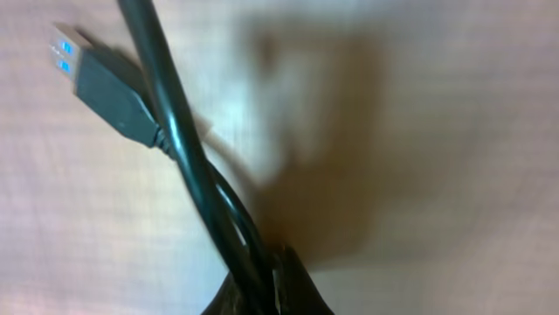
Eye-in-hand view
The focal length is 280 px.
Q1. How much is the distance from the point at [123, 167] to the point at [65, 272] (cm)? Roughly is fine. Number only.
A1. 5

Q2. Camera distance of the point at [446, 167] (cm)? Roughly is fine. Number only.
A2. 8

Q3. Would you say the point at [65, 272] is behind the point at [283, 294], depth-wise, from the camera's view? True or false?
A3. True

